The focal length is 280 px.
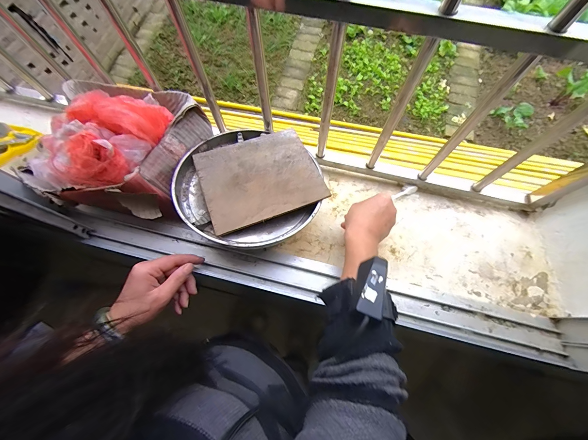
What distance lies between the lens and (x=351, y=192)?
1.841 feet

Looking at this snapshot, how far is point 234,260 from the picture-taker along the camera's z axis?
465 mm

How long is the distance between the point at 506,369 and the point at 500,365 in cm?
2.7

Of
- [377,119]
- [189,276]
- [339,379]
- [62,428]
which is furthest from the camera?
[377,119]

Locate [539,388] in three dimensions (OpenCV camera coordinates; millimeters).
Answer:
(1057, 727, 1196)

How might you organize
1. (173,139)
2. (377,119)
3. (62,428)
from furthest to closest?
1. (377,119)
2. (173,139)
3. (62,428)

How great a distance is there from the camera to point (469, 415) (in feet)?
4.030

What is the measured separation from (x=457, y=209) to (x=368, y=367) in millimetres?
416

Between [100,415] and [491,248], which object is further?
[491,248]

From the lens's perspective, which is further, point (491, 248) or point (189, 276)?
point (491, 248)

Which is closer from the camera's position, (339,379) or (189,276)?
(339,379)

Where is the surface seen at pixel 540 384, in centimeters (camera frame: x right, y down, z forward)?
(105.9, 70.9, 119.7)

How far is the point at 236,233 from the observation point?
16.57 inches

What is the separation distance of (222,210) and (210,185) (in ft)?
0.170

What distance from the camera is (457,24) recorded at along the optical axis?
0.285 meters

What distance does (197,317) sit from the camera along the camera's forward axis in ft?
4.396

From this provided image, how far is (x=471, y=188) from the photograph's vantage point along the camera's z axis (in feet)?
1.761

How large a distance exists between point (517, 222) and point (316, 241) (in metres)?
0.395

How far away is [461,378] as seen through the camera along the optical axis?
4.128 ft

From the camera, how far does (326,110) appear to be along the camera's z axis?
0.429 metres

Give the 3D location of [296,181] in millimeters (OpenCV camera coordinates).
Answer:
(4, -62, 451)

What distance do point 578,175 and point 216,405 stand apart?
23.60 inches

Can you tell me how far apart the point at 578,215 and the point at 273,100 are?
8.543 feet
